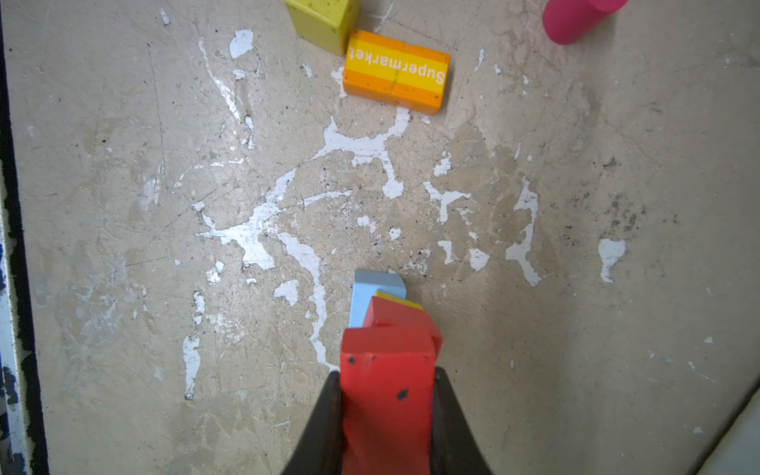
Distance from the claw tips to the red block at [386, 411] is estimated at 1 centimeter.
